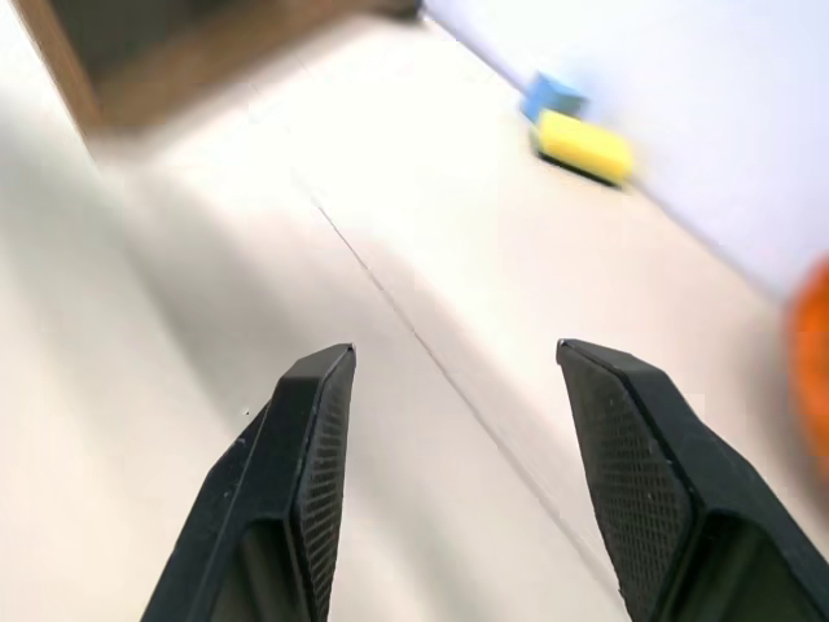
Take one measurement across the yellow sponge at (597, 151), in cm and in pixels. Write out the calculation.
True size ≈ 10.8 cm
Opposite edges: (536, 126), (632, 166)
Size in pixels = √((632 − 536)² + (166 − 126)²) = 104 px
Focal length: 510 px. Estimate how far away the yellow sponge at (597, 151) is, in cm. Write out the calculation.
Distance = focal length × true size / size in pixels = 510 × 10.8 / 104 = 53.0 cm
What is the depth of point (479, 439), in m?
0.263
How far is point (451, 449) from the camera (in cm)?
25.3
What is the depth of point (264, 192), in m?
0.334
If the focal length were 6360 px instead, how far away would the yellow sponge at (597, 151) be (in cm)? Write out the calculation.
Distance = focal length × true size / size in pixels = 6360 × 10.8 / 104 = 660.5 cm
